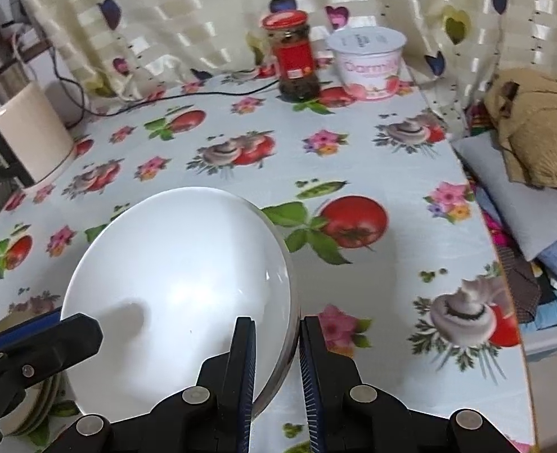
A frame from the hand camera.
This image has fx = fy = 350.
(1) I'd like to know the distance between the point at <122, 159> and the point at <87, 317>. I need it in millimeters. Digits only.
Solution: 442
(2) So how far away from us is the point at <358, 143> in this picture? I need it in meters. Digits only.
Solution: 0.410
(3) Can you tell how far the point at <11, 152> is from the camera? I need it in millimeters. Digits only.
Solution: 466
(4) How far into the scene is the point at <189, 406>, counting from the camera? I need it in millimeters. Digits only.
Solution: 71
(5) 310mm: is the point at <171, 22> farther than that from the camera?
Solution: Yep
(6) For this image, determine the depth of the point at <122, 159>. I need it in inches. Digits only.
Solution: 20.2
